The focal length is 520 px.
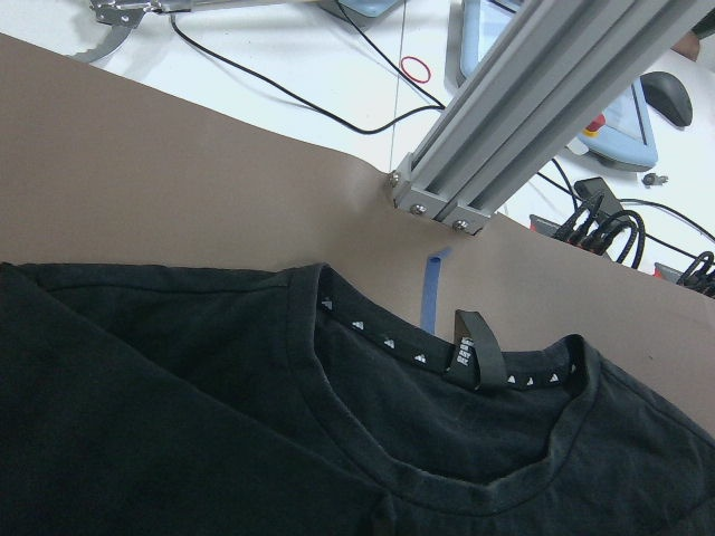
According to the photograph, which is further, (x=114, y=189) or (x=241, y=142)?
(x=241, y=142)

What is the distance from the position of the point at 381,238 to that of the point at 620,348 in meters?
0.194

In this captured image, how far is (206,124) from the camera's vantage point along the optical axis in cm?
32.1

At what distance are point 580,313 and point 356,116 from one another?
304 mm

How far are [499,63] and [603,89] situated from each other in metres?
0.053

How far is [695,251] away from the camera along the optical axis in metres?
0.670

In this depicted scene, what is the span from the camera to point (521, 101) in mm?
265

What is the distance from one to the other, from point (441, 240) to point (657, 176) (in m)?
0.518

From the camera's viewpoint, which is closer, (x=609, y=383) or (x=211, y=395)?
(x=211, y=395)

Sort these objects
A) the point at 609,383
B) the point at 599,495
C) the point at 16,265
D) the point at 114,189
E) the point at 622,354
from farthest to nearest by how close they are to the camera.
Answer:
the point at 622,354
the point at 609,383
the point at 599,495
the point at 114,189
the point at 16,265

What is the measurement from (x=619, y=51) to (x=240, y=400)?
24.0 centimetres

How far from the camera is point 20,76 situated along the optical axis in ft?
0.938

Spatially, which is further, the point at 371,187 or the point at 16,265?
the point at 371,187

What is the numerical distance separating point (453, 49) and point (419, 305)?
48.6cm

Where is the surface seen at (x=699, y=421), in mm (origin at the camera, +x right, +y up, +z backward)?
(244, -108, -369)

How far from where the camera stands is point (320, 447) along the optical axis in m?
0.249

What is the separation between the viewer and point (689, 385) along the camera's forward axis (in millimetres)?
384

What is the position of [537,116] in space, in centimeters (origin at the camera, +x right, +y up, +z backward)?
(9.4, 8.1, -27.3)

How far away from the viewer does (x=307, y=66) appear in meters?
0.551

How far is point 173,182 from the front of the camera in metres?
0.293

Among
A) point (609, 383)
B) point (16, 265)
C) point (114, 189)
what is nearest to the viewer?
point (16, 265)

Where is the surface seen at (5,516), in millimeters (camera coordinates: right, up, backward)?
(-130, -90, -189)

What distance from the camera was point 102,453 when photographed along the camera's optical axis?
0.697 feet
